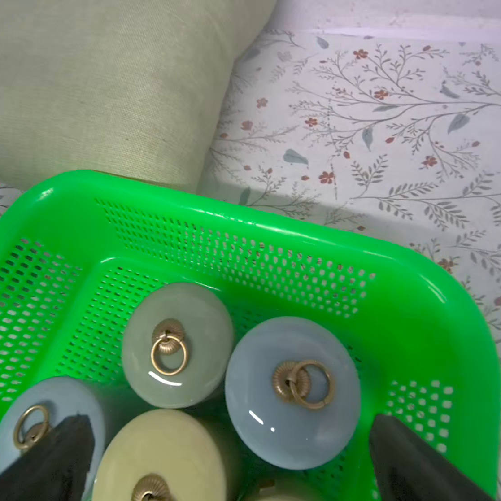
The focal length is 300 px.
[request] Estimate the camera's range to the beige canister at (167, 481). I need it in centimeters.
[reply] 17 cm
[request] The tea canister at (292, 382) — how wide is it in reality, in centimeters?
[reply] 8 cm
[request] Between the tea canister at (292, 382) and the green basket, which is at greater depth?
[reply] the green basket
